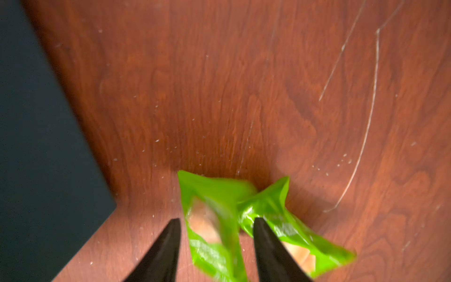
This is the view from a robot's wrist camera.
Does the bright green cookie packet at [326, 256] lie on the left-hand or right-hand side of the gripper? I'm going with right.
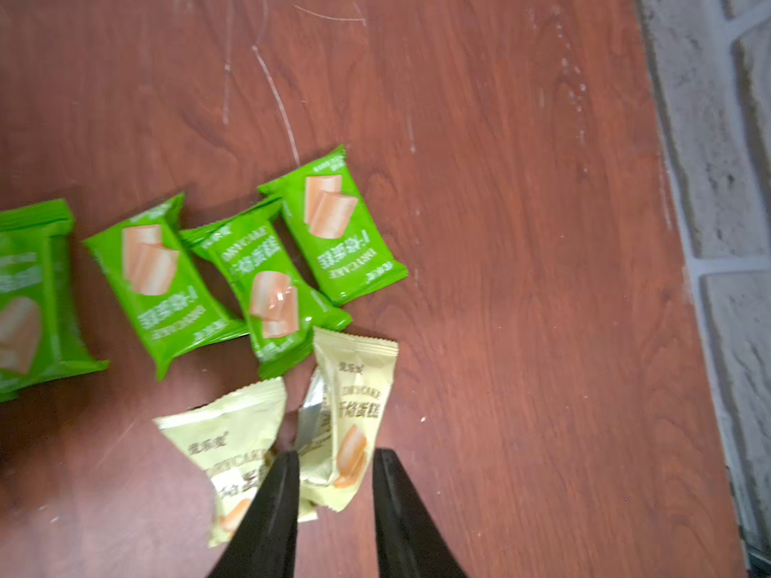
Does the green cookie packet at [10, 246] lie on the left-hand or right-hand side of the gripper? I'm going with left.
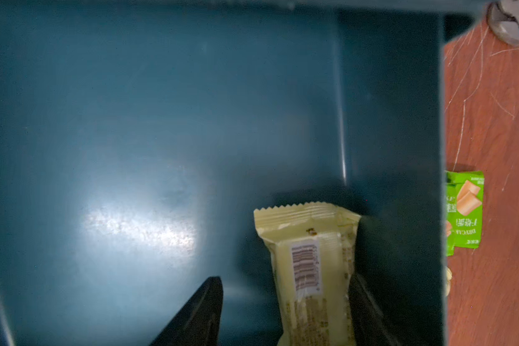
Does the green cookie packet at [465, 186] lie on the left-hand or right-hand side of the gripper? I'm going with right.
